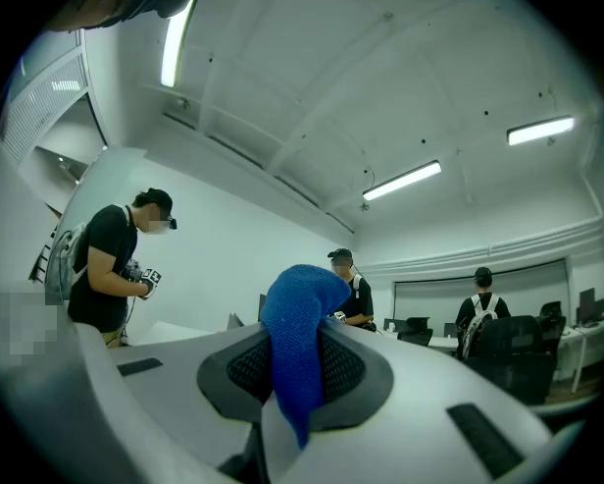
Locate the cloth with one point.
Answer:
(297,329)

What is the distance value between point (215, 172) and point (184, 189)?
675mm

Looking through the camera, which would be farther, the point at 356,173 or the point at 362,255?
the point at 362,255

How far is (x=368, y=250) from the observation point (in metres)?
3.58

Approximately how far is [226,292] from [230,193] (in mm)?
1534

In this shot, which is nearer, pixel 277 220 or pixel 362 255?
pixel 277 220

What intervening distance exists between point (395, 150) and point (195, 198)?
310.5cm

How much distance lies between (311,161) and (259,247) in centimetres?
177.3

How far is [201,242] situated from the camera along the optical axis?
1.75 meters

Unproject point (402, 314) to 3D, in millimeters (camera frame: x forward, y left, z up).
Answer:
(2657, -2172, -1557)

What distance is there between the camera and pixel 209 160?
2174mm

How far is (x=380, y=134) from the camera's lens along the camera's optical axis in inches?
69.69

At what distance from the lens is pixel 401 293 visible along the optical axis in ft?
9.35

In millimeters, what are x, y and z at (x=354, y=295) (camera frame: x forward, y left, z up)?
(1345, -507, -511)

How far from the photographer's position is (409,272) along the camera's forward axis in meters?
2.59

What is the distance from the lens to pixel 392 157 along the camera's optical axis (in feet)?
6.66

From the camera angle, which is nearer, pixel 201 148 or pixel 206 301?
pixel 206 301

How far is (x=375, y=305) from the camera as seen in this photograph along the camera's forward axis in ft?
10.05
